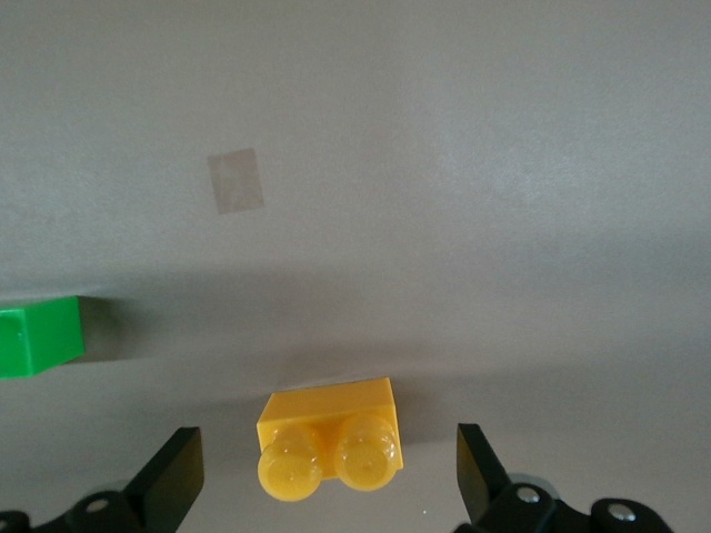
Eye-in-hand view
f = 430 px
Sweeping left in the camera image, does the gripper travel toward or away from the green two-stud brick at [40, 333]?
Toward.
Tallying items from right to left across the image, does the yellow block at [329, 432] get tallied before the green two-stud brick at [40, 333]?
Yes.
